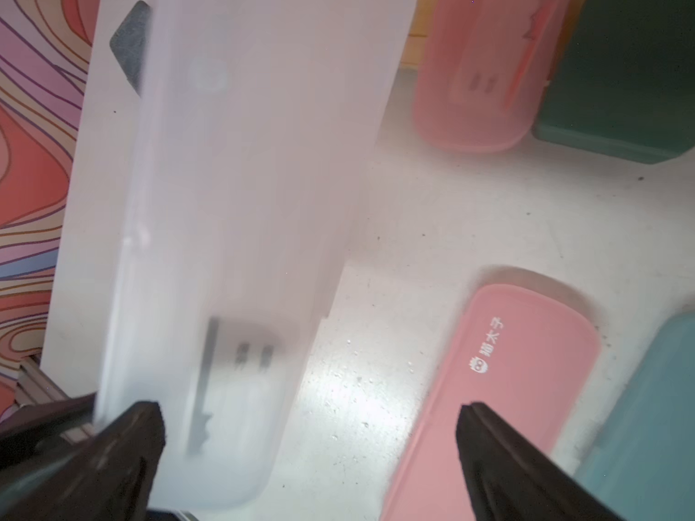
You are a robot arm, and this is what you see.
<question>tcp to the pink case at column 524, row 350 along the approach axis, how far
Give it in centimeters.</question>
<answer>9.1cm or so.</answer>
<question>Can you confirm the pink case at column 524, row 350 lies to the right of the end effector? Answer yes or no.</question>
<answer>Yes.</answer>
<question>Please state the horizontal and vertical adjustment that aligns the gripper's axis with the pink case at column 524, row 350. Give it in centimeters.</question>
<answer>Shift 13.6cm to the right and 6.0cm down.</answer>
